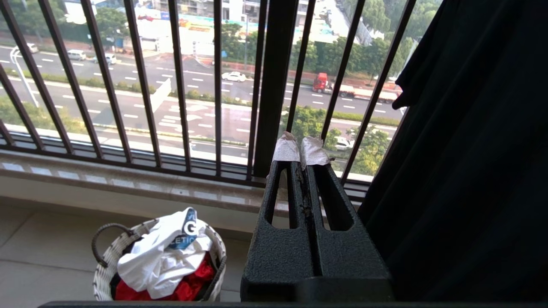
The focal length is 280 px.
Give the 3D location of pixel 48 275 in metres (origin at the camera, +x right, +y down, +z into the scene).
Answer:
(-0.885, 0.470, 1.076)

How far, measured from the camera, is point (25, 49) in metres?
0.933

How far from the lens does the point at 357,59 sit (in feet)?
2.830

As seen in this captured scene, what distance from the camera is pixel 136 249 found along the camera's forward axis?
79.6 centimetres

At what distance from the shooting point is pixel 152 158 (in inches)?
47.19

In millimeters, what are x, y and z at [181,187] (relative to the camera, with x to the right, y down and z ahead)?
(-398, 141, 1177)

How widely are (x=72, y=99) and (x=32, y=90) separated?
15.0 cm

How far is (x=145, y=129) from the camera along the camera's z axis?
3.737 feet

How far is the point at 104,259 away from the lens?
859 millimetres

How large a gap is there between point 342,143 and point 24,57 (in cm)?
117.8

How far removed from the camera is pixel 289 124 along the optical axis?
105.7 cm

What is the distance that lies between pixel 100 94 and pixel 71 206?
22.66 inches

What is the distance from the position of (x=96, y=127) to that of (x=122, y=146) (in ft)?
0.430

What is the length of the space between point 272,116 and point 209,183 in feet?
1.404

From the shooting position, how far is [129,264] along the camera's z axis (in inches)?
29.25

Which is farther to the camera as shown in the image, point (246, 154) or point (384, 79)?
point (246, 154)

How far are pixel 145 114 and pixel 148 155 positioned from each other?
0.212 m

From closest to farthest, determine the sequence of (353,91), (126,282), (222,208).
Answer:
(126,282)
(353,91)
(222,208)

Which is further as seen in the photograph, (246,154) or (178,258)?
(246,154)

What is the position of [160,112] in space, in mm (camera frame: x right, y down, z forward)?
(-444, -162, 1073)

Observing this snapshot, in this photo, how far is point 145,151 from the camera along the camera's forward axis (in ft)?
3.988

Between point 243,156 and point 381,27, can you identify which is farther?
point 243,156

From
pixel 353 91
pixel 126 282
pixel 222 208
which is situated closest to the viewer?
pixel 126 282
